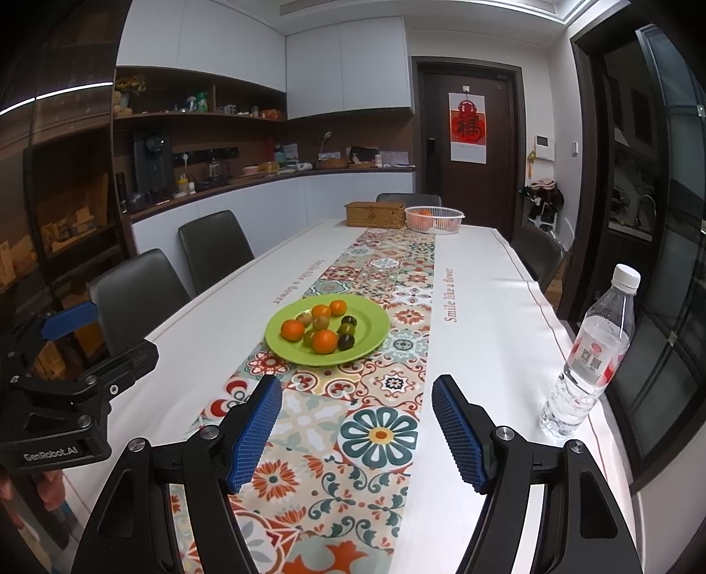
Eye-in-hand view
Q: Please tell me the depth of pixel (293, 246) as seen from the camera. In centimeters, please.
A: Approximately 98.5 centimeters.
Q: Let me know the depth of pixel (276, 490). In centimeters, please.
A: Approximately 23.1 centimeters.
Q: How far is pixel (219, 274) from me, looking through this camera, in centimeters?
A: Approximately 115.8 centimeters.
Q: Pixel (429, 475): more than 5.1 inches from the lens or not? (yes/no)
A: Yes.
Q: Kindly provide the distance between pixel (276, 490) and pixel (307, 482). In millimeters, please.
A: Approximately 36 millimeters.
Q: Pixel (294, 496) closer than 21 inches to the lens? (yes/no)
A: Yes.
